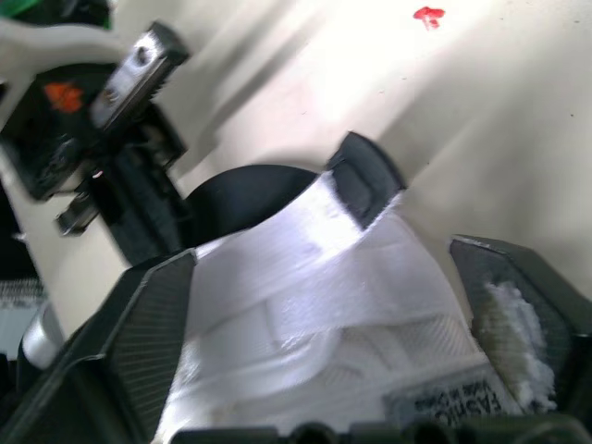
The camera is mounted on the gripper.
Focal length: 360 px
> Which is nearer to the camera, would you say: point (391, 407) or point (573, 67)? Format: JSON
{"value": "point (391, 407)"}
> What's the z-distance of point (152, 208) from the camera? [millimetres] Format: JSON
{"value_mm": 140}
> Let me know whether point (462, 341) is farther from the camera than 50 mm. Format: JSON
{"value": true}
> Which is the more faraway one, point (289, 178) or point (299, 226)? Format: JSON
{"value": "point (289, 178)"}
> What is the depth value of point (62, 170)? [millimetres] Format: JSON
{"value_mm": 125}
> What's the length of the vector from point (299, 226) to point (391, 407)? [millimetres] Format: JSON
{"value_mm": 55}
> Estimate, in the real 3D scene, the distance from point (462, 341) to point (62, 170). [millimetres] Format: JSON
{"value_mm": 139}
